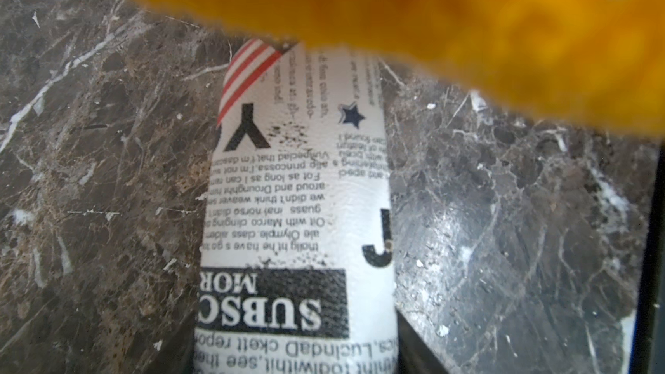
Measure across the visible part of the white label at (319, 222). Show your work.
Real size ≈ 5.6 cm
Edges: (205, 222), (389, 222)
Size in pixels = 389 − 205 = 184 px
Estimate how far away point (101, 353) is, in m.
0.144
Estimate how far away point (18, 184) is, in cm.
17.3
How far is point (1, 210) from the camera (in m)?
0.169
